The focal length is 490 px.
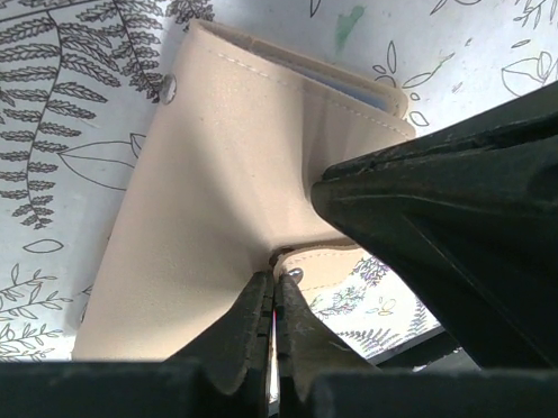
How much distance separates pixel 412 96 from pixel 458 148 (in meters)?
0.062

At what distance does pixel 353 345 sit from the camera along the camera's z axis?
230 millimetres

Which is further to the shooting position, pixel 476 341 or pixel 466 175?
pixel 476 341

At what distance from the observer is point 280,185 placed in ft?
0.442

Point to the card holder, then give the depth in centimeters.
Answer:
[216,206], 13.2 centimeters

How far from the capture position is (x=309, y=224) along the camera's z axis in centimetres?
14.5

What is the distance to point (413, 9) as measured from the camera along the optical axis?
136 millimetres

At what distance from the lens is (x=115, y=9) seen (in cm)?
10.3

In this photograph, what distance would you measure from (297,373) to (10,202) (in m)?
0.085

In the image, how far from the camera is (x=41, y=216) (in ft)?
0.401

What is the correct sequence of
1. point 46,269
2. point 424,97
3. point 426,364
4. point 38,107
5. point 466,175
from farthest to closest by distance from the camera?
point 426,364
point 424,97
point 46,269
point 38,107
point 466,175

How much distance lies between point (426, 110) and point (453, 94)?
11 mm

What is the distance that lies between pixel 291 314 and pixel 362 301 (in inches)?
4.47

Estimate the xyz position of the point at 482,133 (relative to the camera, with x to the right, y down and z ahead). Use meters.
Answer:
(0.039, -0.015, 0.093)

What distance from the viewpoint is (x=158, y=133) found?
0.121 m

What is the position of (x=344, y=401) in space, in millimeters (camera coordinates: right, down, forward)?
(4, 13, 32)

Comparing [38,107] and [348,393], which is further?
[38,107]

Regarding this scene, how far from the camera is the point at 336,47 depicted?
0.132 meters
